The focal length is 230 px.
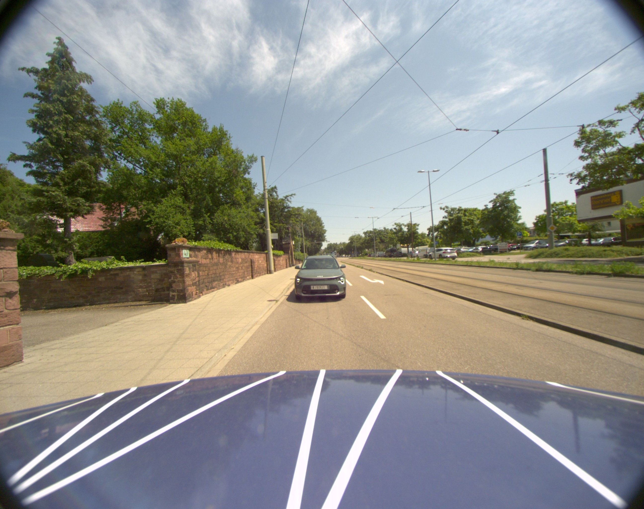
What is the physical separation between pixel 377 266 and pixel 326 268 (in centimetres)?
1752

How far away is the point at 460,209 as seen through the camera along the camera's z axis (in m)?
38.0

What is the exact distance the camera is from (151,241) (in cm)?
3090

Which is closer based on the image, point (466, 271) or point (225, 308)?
point (225, 308)

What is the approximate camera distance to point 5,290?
335cm

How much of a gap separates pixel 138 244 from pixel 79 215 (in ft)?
57.8

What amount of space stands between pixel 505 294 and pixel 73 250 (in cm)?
1675

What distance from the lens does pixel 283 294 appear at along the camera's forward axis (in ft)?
32.2

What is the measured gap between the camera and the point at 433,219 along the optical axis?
81.0 feet

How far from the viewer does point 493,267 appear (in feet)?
49.0

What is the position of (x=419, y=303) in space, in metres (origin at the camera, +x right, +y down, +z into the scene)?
(3.13, 1.52, 7.35)

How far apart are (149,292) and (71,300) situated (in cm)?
289

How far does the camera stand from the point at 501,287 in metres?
8.92

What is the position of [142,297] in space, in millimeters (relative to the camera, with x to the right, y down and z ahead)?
(-6592, 1485, 8259)

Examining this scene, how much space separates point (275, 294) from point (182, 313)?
11.7ft

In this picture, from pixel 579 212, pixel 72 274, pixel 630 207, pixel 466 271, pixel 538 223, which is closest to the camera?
pixel 72 274

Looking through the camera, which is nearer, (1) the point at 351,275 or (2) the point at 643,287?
(2) the point at 643,287

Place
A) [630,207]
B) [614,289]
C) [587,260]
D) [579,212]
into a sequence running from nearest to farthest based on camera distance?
[614,289] < [587,260] < [630,207] < [579,212]

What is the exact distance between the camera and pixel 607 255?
16838mm

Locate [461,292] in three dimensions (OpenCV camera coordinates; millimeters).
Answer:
(5153, 1316, 8413)

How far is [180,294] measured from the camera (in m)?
7.85

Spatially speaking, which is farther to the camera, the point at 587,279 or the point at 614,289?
the point at 587,279

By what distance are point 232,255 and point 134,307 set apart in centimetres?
515
